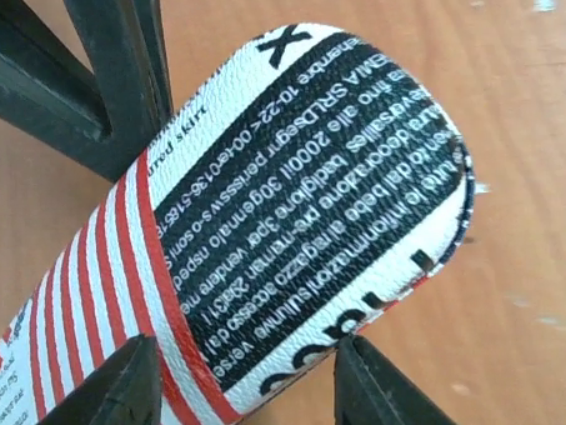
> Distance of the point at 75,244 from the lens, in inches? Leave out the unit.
4.7
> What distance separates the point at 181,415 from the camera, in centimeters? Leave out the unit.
9.4
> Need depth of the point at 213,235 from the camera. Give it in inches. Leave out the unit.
3.4
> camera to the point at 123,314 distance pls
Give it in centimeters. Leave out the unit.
10.4
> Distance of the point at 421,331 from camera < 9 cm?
no
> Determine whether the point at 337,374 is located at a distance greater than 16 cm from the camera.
no
